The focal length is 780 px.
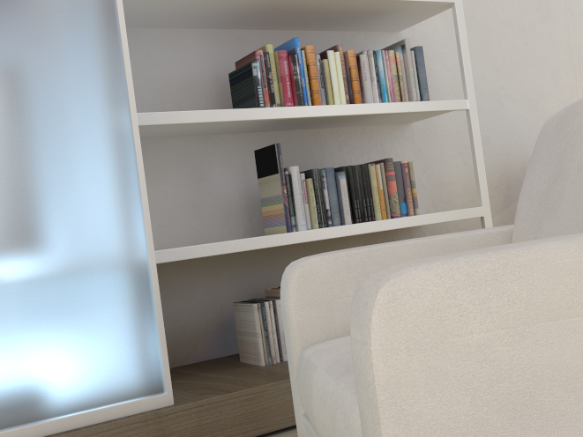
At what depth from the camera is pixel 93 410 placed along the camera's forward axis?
2263 millimetres

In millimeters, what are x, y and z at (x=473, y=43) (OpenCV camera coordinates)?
(931, -897, 3971)

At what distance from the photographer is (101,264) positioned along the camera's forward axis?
2.30 meters

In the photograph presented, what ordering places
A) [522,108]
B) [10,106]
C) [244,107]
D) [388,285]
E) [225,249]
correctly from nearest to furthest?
[388,285]
[10,106]
[225,249]
[244,107]
[522,108]

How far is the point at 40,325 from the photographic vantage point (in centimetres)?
221

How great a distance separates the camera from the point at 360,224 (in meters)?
3.01

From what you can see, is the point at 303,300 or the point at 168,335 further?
the point at 168,335

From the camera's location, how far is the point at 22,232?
2.21 m

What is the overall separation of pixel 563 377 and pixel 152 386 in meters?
1.50

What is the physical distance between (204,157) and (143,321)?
103 centimetres

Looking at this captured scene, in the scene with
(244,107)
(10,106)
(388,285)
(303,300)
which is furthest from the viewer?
(244,107)

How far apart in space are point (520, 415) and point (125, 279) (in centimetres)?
148

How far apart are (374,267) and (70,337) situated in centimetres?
93

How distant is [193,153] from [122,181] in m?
0.87

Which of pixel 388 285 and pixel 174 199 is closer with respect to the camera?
pixel 388 285

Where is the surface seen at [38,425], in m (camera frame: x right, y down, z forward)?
(-0.70, 0.57, 2.19)

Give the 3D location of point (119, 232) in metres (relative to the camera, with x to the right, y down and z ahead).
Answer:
(-0.51, 0.04, 2.34)

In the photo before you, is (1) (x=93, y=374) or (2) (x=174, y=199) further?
(2) (x=174, y=199)

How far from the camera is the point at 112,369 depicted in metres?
2.30

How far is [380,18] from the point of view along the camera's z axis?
11.3 ft

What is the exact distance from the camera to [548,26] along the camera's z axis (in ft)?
13.9

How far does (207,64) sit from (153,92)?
270 millimetres

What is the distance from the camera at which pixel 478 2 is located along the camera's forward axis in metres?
4.01
